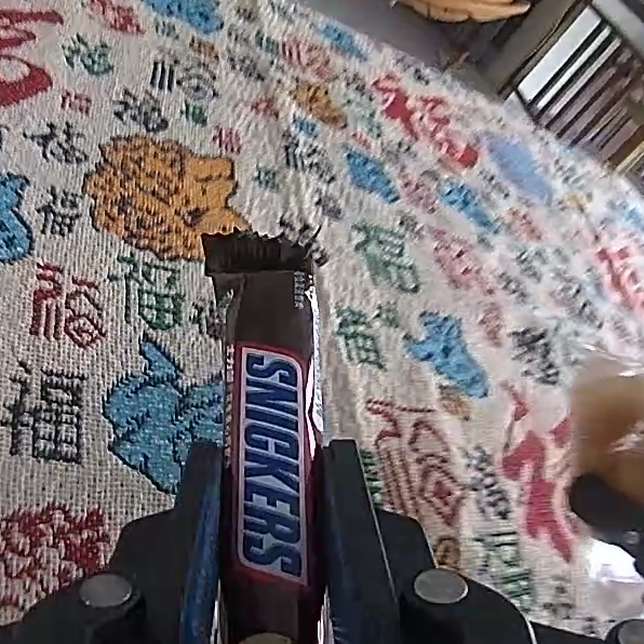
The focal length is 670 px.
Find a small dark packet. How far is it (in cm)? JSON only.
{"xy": [263, 277], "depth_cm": 14.5}
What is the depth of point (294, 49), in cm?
53.5
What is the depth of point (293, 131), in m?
0.44
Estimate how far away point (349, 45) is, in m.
0.60
